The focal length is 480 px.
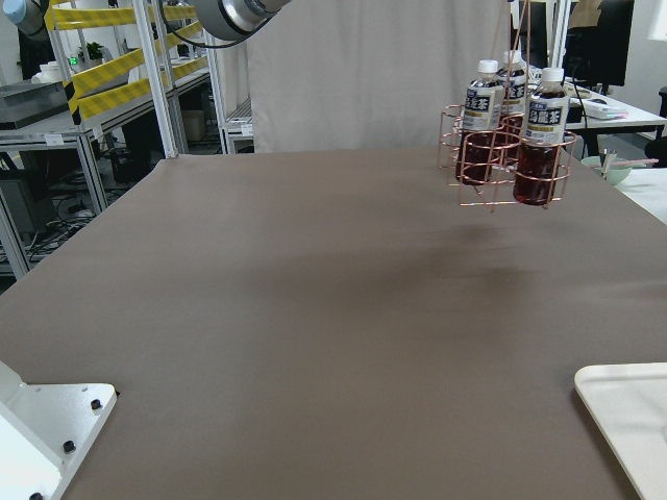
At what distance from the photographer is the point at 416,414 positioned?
0.535 m

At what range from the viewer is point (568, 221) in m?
0.953

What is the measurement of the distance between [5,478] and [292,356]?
0.324 metres

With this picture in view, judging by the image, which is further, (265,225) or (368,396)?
(265,225)

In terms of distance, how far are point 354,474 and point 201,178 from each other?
1042 mm

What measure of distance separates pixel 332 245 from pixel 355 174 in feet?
1.377

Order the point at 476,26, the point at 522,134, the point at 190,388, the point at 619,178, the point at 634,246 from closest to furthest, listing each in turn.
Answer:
the point at 190,388 < the point at 522,134 < the point at 634,246 < the point at 619,178 < the point at 476,26

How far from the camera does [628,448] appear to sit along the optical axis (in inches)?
18.78

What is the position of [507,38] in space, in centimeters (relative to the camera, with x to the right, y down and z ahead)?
(67.2, -82.2, 187.9)

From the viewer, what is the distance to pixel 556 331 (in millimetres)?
650

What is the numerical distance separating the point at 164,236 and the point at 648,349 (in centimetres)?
86.3

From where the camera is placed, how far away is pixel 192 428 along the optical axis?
0.536 m

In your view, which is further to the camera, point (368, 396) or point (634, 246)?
point (634, 246)

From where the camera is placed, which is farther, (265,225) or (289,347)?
(265,225)

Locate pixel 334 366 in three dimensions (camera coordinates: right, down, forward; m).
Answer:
(-0.001, 0.150, 0.613)

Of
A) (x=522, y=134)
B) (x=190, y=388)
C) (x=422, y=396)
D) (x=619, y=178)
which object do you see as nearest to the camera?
(x=422, y=396)

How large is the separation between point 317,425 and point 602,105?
2261 millimetres

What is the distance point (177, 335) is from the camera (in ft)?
2.267

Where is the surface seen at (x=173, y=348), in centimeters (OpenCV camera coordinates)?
(-22.3, 13.8, 66.7)

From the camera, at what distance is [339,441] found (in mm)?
509

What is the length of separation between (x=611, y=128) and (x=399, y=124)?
2.935ft

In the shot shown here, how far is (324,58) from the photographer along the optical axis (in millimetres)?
1951

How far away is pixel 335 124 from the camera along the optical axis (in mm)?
2058
